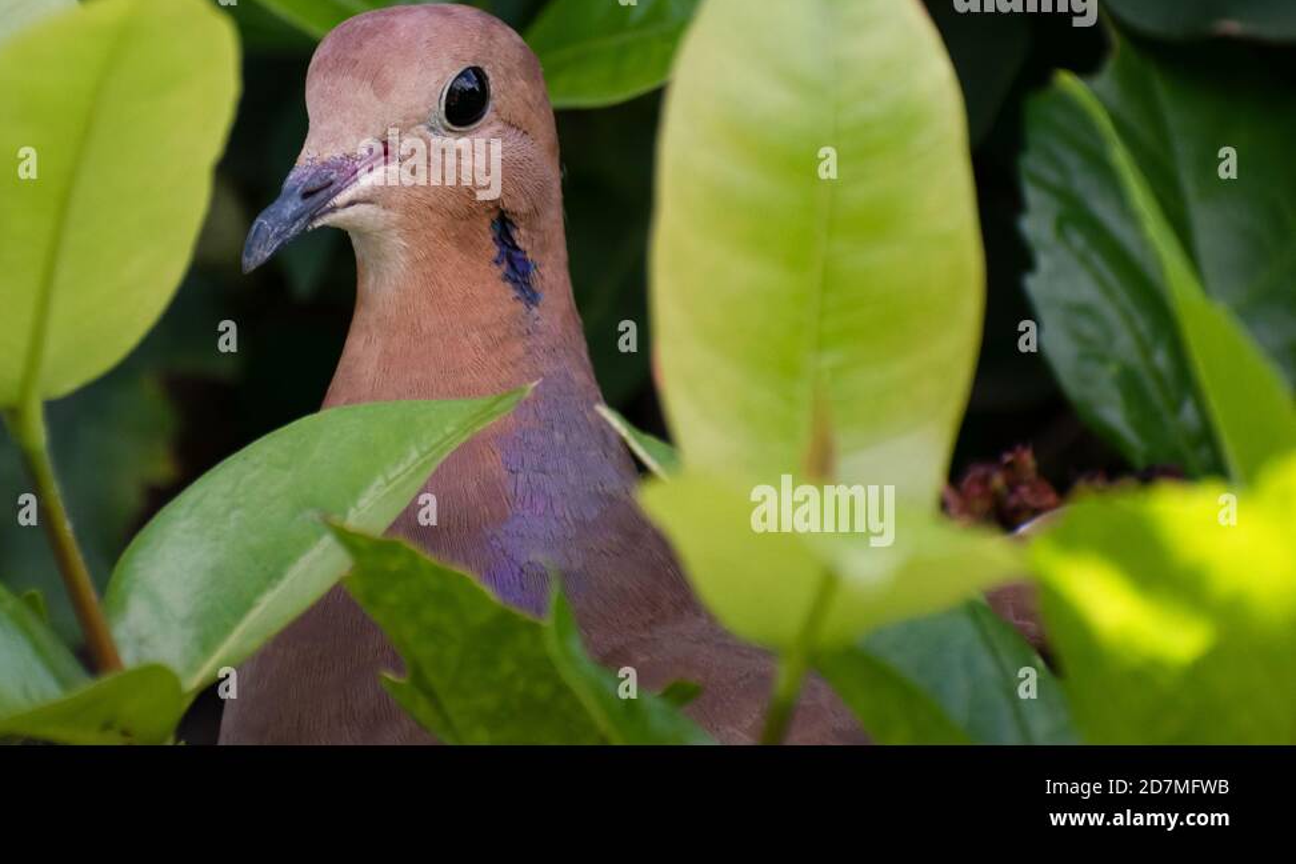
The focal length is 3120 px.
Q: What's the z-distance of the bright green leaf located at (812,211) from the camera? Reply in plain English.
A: Looking through the camera, the bright green leaf located at (812,211) is about 38.5 cm away.
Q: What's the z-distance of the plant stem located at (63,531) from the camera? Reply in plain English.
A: Looking through the camera, the plant stem located at (63,531) is about 41.8 cm away.
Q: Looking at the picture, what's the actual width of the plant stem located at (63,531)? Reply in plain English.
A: Edge to edge, the plant stem located at (63,531) spans 0.3 cm.
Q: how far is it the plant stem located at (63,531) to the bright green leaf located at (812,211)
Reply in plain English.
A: The straight-line distance between the plant stem located at (63,531) and the bright green leaf located at (812,211) is 11.0 cm.
